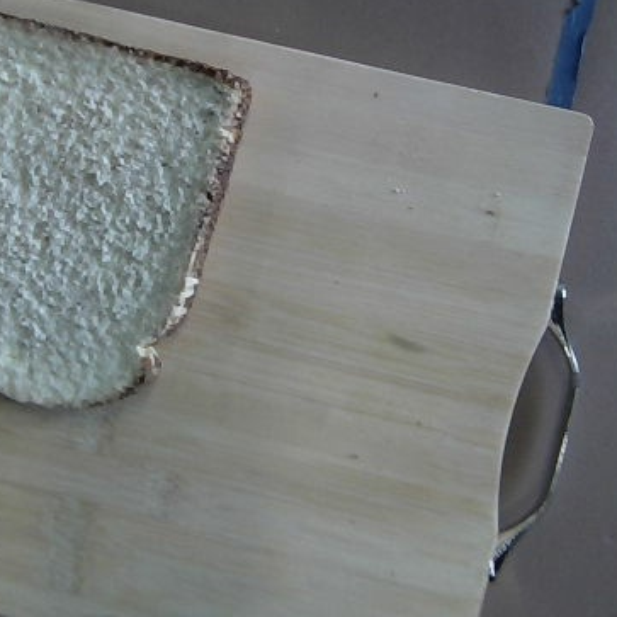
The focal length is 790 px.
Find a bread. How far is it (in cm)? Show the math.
Pixel: (89, 153)
Edges: (17, 400), (110, 43)
Size in the image = √((110 - 17)² + (400 - 43)²) = 369 px
Physical size ≈ 14.1 cm
Depth = focal length · physical size / size in the image = 790 · 14.1 / 369 = 30.2 cm
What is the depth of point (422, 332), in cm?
29.8
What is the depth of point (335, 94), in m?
0.303
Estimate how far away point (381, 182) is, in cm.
30.1
